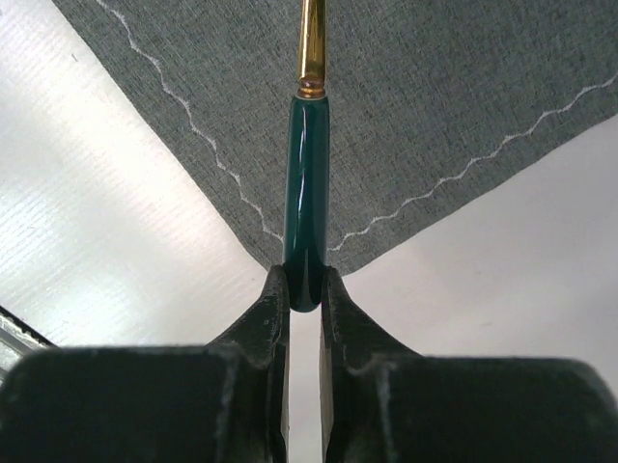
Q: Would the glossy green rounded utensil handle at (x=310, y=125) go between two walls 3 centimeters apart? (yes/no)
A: Yes
